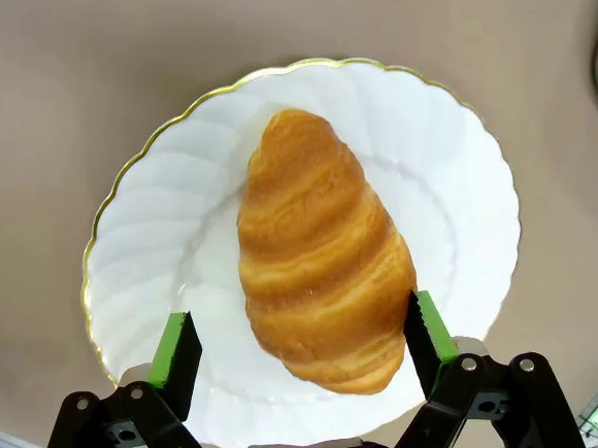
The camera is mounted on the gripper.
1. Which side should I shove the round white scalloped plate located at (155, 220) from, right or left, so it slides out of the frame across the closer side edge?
right
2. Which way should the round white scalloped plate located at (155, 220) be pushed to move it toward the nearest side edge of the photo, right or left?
left
